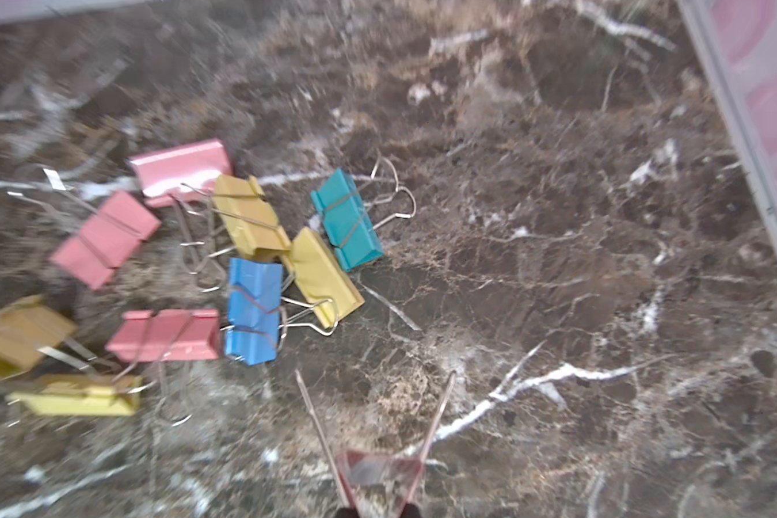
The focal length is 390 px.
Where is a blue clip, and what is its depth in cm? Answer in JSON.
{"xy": [252, 331], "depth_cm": 20.4}
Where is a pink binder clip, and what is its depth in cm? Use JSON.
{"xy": [179, 172], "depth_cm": 22.7}
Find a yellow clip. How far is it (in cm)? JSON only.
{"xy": [322, 281], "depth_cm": 22.3}
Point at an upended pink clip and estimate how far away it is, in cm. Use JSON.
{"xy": [95, 252], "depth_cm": 21.6}
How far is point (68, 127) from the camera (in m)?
0.24
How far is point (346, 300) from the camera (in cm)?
22.0
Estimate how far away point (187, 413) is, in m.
0.22
